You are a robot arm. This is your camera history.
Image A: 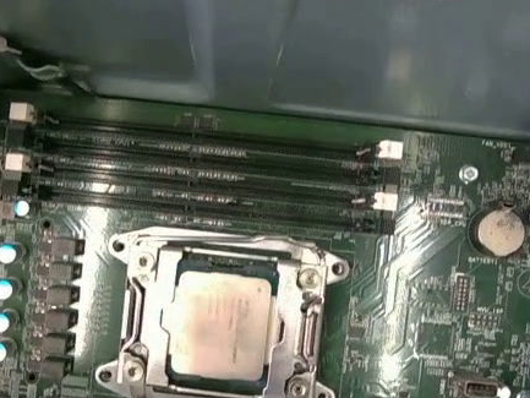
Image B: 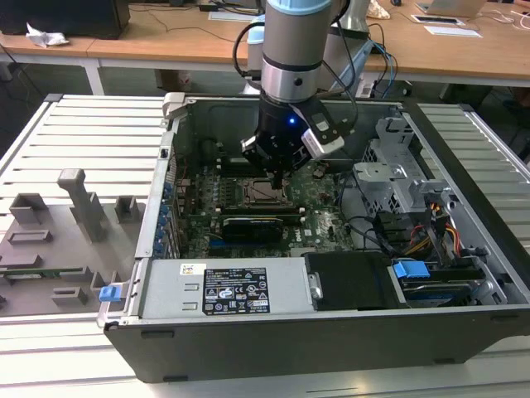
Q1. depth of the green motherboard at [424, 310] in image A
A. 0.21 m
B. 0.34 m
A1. A.

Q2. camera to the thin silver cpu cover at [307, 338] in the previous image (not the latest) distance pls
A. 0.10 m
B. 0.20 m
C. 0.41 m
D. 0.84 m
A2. B.

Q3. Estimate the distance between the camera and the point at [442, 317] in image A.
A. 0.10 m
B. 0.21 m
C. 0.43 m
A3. B.

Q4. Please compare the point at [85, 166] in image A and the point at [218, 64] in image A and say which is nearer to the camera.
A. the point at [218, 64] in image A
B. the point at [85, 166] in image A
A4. A.

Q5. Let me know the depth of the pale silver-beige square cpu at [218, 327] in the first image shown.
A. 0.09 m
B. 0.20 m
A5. B.

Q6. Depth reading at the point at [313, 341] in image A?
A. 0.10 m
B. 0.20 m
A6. B.

